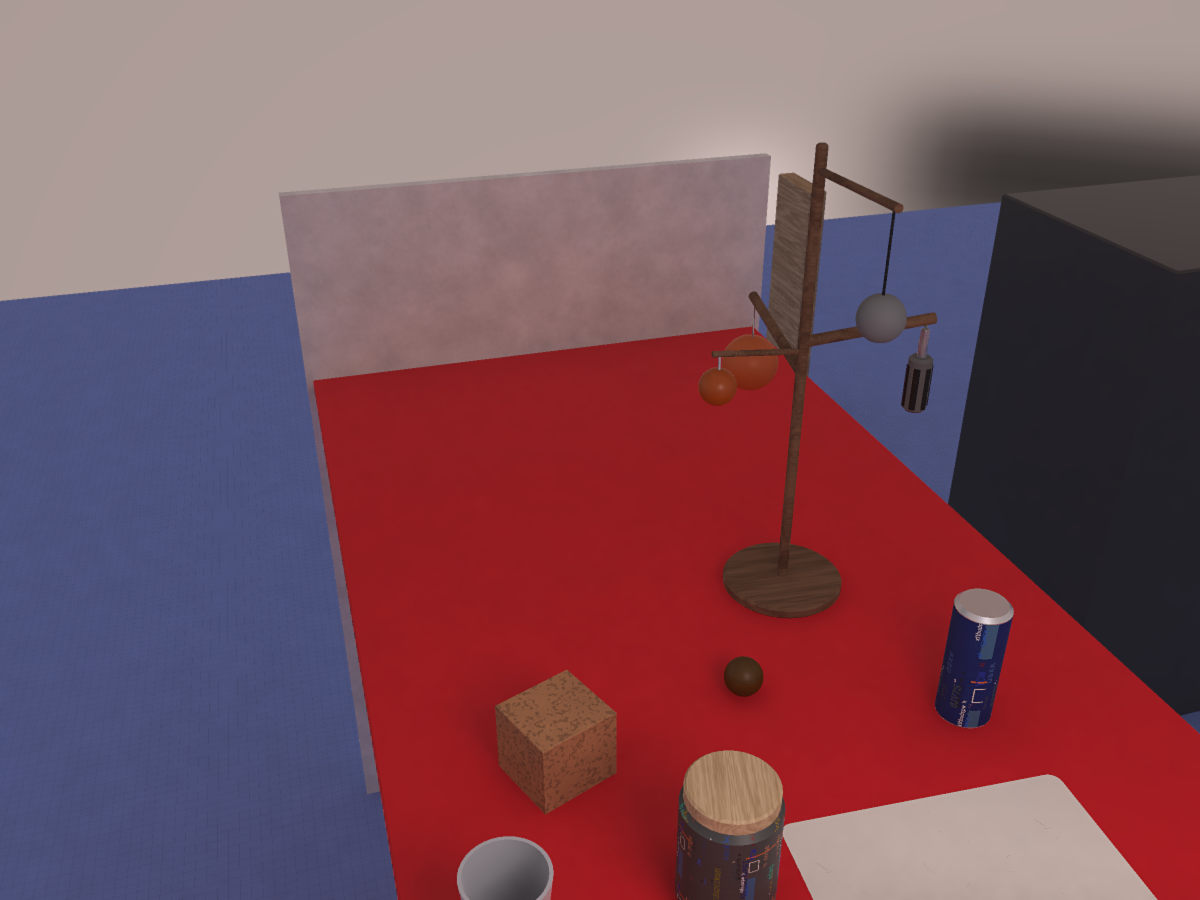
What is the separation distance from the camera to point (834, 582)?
125.0cm

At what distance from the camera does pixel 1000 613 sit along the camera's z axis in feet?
3.292

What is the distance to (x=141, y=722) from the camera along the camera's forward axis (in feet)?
7.812

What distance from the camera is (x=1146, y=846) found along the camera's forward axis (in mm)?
937

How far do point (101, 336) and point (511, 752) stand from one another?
12.547 ft

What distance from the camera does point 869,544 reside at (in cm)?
134.2

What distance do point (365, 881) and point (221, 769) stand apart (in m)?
0.448

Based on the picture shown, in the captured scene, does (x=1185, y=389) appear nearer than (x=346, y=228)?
No

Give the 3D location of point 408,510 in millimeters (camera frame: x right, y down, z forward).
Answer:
(-247, 78, 1414)

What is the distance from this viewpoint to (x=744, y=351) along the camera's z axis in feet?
3.655

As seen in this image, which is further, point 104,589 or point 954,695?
point 104,589

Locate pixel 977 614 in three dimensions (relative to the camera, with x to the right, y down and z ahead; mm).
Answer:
(345, 150, 1002)

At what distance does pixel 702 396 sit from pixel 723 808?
0.447m

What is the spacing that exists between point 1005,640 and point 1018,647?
17.4cm

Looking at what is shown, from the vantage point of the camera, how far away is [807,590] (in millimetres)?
1236

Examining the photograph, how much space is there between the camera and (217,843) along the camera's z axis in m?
2.092

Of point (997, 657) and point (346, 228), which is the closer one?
point (997, 657)
